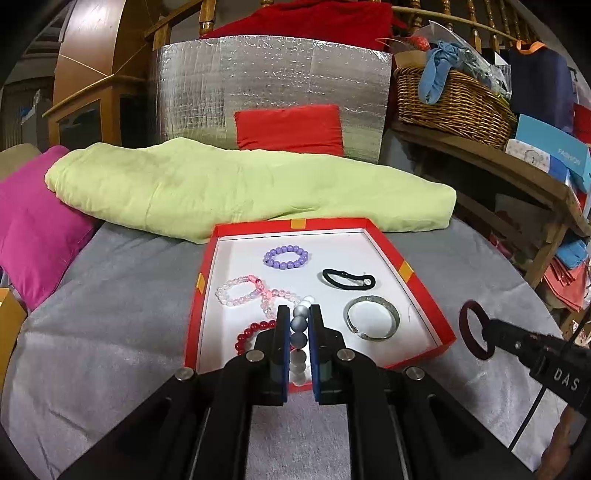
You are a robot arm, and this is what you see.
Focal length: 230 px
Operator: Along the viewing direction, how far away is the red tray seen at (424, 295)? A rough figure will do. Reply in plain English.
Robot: The depth is 24 centimetres.
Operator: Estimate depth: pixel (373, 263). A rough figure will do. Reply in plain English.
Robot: Pixel (373, 263) sits about 33 centimetres away.
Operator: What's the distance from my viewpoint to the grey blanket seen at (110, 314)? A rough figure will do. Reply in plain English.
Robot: It's about 21 centimetres away.
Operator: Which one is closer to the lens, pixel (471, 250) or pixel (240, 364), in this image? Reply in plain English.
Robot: Closer: pixel (240, 364)
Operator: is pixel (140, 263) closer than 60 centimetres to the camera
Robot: yes
